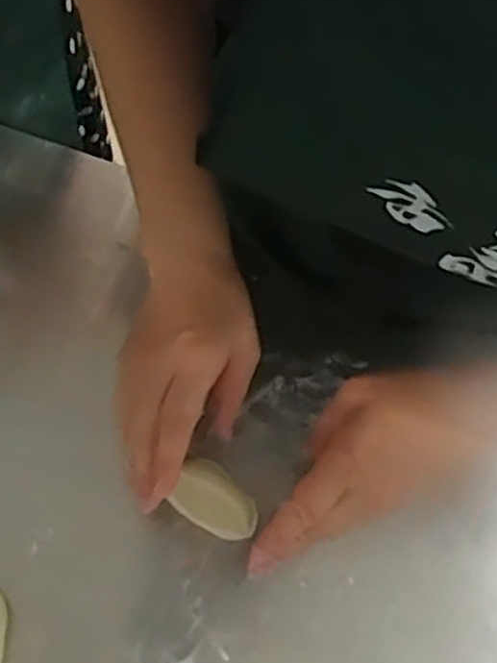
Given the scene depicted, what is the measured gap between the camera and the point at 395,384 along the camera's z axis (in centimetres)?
43.3

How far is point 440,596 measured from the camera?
508mm

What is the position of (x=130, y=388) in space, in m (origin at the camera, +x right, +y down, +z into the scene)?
(-0.070, 0.033, 0.452)

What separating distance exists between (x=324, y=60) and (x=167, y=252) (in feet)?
0.70

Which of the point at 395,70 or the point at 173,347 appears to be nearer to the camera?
the point at 395,70

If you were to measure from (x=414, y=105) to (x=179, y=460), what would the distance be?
0.24 m

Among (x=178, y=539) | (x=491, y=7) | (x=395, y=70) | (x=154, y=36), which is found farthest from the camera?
(x=178, y=539)

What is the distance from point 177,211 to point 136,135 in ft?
0.17

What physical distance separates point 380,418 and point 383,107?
19.4 cm

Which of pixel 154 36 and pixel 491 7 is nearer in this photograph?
pixel 491 7

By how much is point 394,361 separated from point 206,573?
0.630 ft

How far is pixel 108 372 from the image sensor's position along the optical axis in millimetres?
871

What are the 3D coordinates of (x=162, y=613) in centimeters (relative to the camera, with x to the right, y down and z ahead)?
(-5.4, 17.5, 48.1)

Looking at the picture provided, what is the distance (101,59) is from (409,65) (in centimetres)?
22.9

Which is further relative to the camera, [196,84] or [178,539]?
[178,539]

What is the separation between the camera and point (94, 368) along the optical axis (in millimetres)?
860

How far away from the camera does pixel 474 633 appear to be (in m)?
0.49

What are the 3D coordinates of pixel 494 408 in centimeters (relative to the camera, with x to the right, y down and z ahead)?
(13.5, 4.2, 42.3)

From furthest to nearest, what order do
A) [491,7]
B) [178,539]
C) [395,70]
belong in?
[178,539]
[395,70]
[491,7]

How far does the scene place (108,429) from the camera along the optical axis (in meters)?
0.85

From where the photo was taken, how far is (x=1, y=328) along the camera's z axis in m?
0.77

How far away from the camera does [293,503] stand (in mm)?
431

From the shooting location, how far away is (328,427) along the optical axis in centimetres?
44.7
